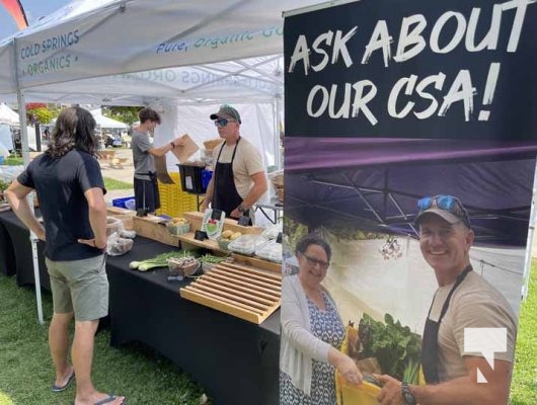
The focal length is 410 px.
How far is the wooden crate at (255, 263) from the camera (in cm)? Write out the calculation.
Edge pixels: (230, 256), (281, 269)
Physical size ~ 27.1 cm
Size in the image = sqrt((281 - 230)**2 + (269 - 256)**2) = 53 px
Depth = focal length * physical size / size in the image = 410 * 27.1 / 53 = 209.6 cm
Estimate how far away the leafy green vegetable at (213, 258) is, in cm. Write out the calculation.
Edge pixels: (200, 257), (225, 259)
Physical size ~ 13.5 cm
Size in the image = sqrt((225 - 200)**2 + (259 - 257)**2) = 25 px
Depth = focal length * physical size / size in the image = 410 * 13.5 / 25 = 221.4 cm
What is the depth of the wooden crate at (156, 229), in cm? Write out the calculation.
Edge pixels: (132, 222), (178, 237)
Physical size ~ 32.2 cm
Size in the image = sqrt((178 - 132)**2 + (237 - 222)**2) = 48 px
Depth = focal length * physical size / size in the image = 410 * 32.2 / 48 = 275.0 cm
